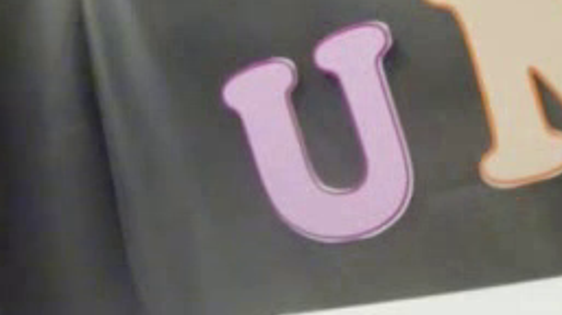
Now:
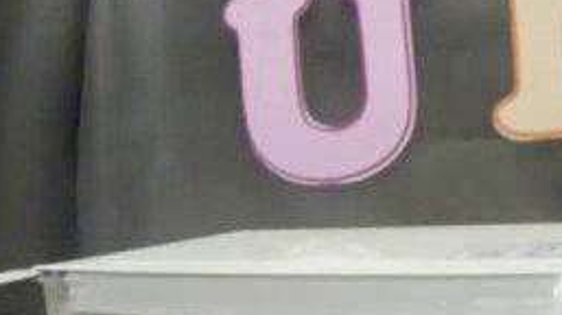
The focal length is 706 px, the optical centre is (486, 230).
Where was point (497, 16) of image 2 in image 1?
[465, 75]
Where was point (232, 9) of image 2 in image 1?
[229, 92]
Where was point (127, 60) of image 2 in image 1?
[147, 145]
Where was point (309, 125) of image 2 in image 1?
[322, 191]
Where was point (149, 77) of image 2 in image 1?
[171, 160]
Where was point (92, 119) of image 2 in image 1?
[130, 201]
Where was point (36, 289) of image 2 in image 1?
out of view
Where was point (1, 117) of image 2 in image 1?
[46, 220]
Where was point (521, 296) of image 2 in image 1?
out of view
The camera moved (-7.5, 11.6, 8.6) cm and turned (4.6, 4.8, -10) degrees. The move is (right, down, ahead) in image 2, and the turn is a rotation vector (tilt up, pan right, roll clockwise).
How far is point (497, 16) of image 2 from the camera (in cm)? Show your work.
In image 1: (465, 75)
Lens distortion: too large to triangulate
Depth ≈ 76.5 cm
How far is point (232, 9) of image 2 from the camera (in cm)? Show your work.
In image 1: (229, 92)
Lens distortion: too large to triangulate
Depth ≈ 87.4 cm
